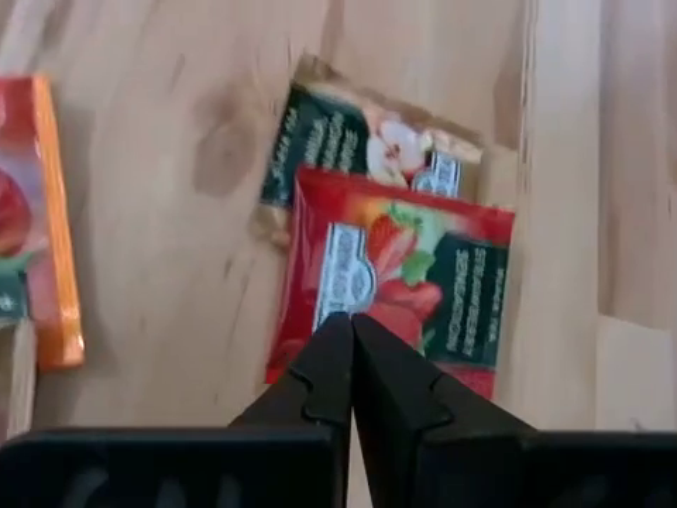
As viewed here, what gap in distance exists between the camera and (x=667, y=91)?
23.4 centimetres

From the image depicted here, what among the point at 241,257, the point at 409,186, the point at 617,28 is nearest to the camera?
the point at 241,257

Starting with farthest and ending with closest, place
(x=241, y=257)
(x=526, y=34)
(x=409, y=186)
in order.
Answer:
1. (x=526, y=34)
2. (x=409, y=186)
3. (x=241, y=257)

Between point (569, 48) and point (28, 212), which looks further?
point (569, 48)

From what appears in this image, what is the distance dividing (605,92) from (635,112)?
0.063 feet

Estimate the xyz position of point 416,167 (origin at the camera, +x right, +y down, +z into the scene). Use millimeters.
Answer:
(26, -30, 158)

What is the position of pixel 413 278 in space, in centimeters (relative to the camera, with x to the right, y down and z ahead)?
(2.3, 0.8, 14.4)

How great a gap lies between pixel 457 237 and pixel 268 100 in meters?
0.08

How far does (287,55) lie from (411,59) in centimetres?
4.9

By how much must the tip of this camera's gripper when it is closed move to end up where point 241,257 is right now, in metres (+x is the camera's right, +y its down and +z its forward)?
(-0.033, -0.019, 0.024)

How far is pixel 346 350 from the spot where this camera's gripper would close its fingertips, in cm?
2.6

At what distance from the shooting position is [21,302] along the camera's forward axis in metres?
0.11

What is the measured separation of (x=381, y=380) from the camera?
75 millimetres

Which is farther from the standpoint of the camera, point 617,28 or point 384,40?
point 617,28

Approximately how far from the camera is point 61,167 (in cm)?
11.6

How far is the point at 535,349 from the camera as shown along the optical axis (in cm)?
17.0

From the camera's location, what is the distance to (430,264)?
0.15 meters

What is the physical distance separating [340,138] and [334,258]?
4.2 cm

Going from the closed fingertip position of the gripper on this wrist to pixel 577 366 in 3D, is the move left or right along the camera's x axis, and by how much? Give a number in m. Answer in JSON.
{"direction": "right", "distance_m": 0.086}

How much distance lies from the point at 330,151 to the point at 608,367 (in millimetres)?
138

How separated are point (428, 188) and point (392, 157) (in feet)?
0.05

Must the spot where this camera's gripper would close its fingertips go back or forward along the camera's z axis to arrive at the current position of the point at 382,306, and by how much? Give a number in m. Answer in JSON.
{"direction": "forward", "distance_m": 0.030}

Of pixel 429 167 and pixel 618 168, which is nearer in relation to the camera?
pixel 429 167

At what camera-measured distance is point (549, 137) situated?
0.19m

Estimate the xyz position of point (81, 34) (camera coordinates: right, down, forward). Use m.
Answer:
(-0.074, -0.063, 0.127)

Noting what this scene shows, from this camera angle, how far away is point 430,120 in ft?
0.56

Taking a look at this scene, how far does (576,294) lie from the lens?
7.22 inches
